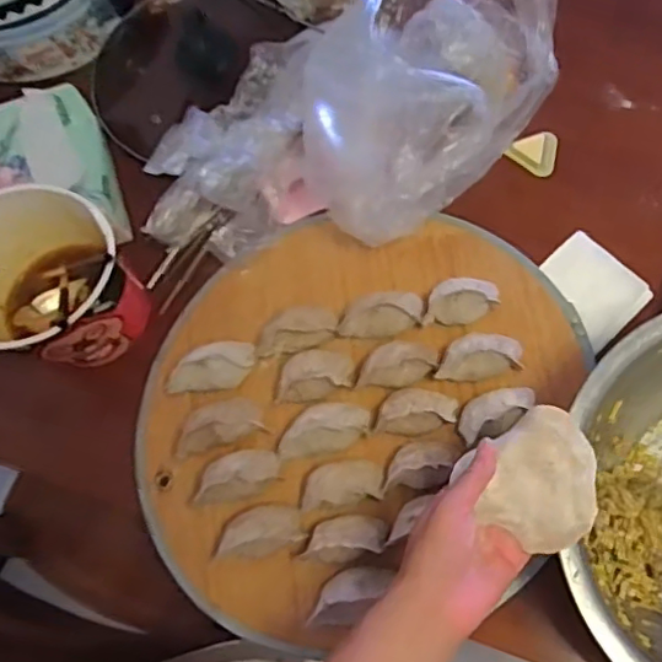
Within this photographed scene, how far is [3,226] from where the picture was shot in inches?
26.71

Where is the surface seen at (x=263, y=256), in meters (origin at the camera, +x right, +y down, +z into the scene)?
(-0.055, -0.069, 0.694)

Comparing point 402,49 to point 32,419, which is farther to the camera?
point 32,419

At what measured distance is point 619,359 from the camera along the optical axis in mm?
481

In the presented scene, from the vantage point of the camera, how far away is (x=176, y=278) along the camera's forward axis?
726 mm

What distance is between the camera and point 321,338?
657 millimetres

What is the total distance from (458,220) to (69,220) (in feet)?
1.179

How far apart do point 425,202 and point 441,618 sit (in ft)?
1.245

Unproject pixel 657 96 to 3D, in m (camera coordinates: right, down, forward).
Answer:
(0.340, -0.246, 0.685)

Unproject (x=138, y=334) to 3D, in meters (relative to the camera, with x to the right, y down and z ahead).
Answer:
(-0.173, 0.006, 0.728)

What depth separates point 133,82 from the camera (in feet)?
2.806

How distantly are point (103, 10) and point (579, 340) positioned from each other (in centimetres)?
60.0

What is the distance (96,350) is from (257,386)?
136 mm

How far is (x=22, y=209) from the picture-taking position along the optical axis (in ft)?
2.247

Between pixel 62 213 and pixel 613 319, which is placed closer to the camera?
pixel 613 319

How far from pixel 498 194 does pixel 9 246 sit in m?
0.440

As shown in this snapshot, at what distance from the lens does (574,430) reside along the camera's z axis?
1.416 feet

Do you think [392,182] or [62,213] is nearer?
[392,182]

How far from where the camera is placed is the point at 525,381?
2.004 feet

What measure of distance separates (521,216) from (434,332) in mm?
150

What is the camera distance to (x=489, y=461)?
44.2 cm
